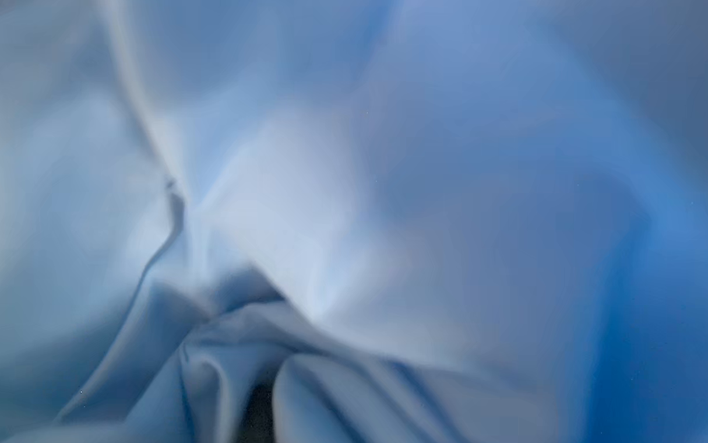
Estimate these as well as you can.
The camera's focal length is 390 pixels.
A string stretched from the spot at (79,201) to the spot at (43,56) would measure 2.5 centimeters.
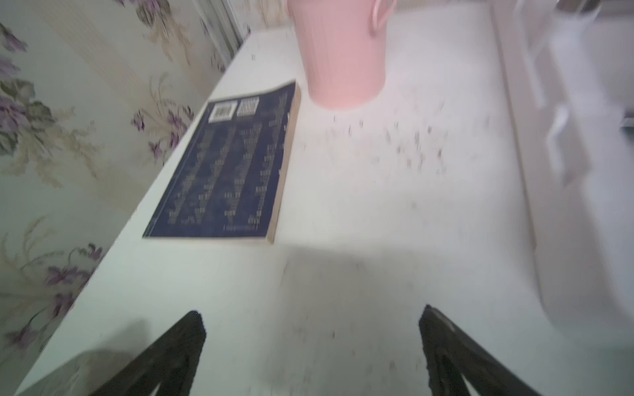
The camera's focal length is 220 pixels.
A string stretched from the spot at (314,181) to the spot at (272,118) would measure 9.3 centimeters.
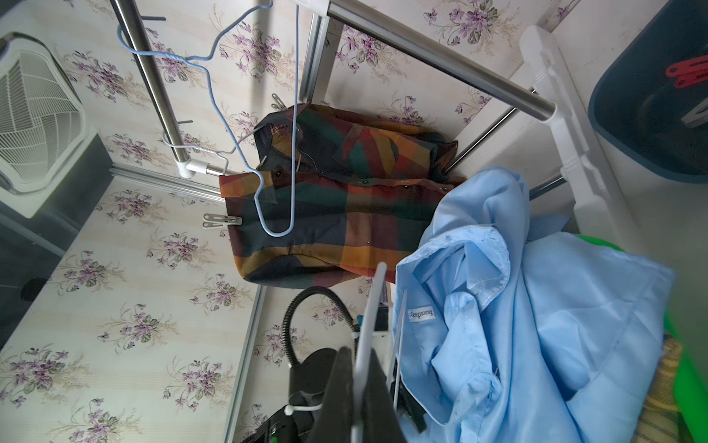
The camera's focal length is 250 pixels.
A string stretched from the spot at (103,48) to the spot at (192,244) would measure 52.4 centimeters.
